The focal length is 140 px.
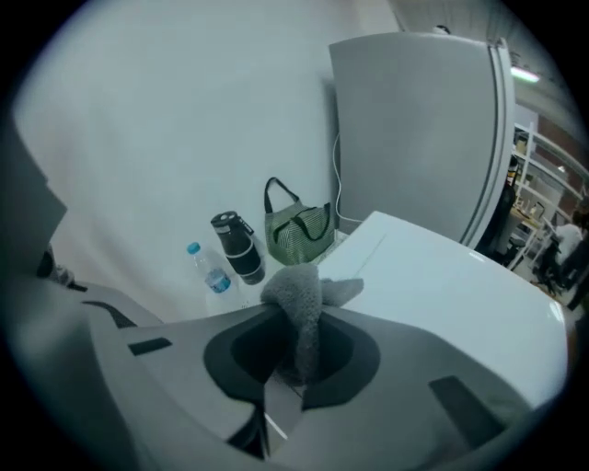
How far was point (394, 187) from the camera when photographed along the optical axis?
17.20 inches

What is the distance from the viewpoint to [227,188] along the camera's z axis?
386 mm

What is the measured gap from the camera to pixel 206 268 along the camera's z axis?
32.8cm

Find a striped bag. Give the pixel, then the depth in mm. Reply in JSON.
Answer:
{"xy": [298, 235], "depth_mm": 400}

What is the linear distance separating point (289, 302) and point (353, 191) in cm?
58.1

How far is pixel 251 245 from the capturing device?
383mm

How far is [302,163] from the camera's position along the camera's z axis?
1.736 ft

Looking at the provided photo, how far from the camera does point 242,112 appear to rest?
316 mm

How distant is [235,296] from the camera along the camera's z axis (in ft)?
1.27

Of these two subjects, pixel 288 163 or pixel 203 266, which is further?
pixel 288 163

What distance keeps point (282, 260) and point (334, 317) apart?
37.5 cm

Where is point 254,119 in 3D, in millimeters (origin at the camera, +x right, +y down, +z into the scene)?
(-127, -355, 346)

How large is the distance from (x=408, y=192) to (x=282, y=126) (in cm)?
50.3

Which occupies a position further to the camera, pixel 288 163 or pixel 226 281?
pixel 288 163

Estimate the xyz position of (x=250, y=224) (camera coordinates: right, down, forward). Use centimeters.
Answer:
(-15.7, -3.3, 47.3)

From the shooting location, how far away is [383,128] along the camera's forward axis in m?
0.34

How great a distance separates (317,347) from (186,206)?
0.43 m

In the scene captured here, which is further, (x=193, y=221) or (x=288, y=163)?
(x=288, y=163)

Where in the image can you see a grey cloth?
(296, 292)
